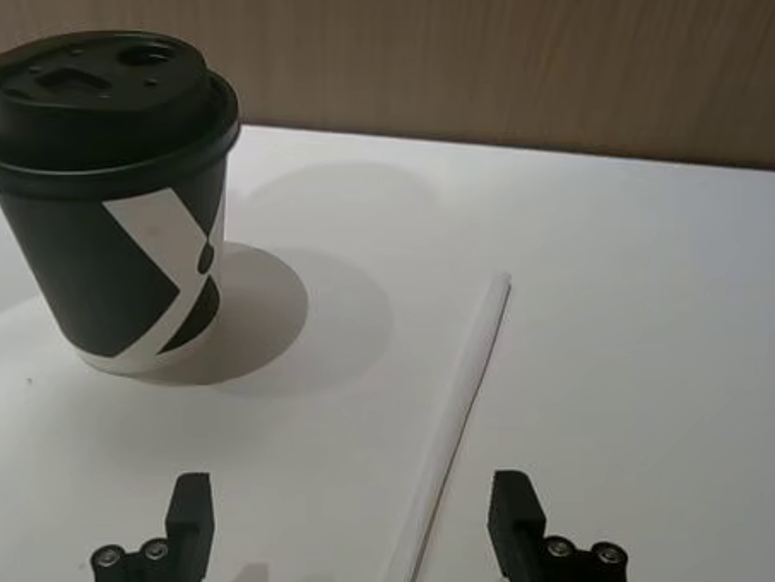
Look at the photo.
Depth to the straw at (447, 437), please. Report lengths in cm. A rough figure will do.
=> 23 centimetres.
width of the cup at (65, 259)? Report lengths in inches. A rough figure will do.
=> 3 inches.
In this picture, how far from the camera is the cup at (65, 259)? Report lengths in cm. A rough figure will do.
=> 20 centimetres.
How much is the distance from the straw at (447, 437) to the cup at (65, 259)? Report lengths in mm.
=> 137 millimetres.
